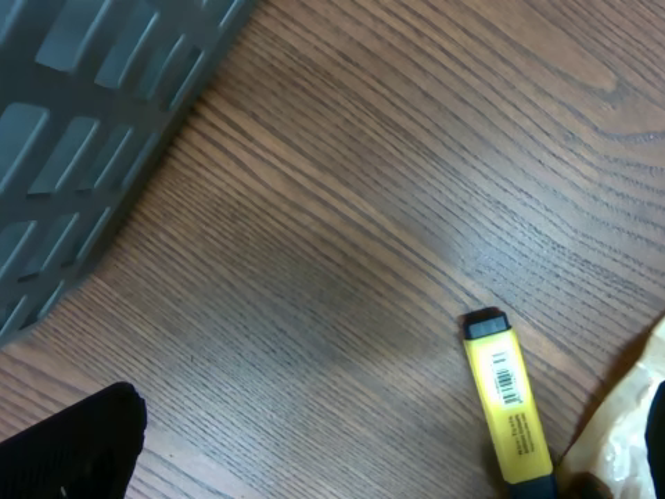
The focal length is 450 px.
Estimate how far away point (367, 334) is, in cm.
23.3
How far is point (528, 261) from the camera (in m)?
0.229
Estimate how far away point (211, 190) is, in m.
0.224
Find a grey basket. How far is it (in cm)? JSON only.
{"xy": [72, 76], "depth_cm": 11.1}
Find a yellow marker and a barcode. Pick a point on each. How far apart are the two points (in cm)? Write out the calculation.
Yellow marker: at (491, 338), depth: about 21.8 cm
Barcode: at (507, 387), depth: about 21.9 cm
Gap in the image plane: about 2.5 cm
Depth gap = 21.9 - 21.8 = 0.1 cm
Distance = sqrt(gap in the image plane^2 + depth gap^2) = sqrt(2.5^2 + 0.1^2) = 2.5 cm
